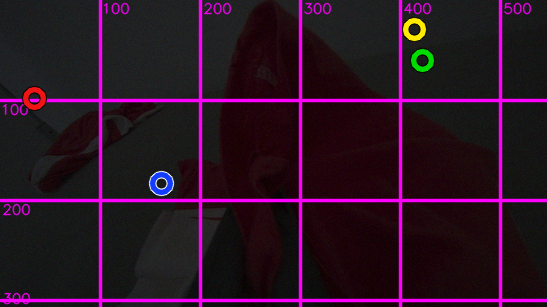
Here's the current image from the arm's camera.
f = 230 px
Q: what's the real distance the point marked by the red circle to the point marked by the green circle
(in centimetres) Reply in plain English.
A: The Euclidean distance from the point marked by the red circle to the point marked by the green circle measures 138.9 centimetres.
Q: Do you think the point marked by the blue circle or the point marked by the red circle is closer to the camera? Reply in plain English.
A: Comparing the point marked by the blue circle with the point marked by the red circle, the nearer to the camera is the point marked by the blue circle.
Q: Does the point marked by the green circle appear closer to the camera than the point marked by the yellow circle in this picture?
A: yes
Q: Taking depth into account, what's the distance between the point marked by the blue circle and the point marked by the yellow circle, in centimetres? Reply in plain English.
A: The actual distance between the point marked by the blue circle and the point marked by the yellow circle is close to 53.9 centimetres.
